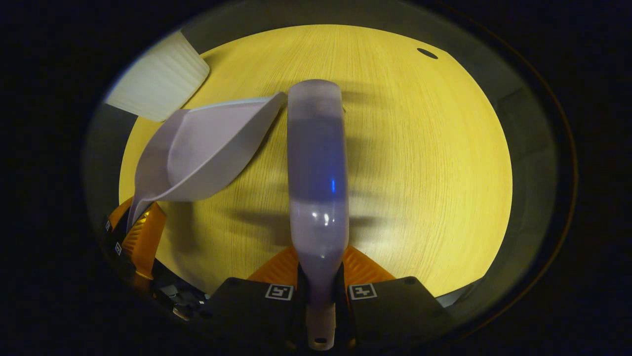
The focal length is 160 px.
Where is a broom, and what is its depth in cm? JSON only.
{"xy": [316, 167], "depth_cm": 9.5}
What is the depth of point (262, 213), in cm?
14.2
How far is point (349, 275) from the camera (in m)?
0.084
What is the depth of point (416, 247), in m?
0.122
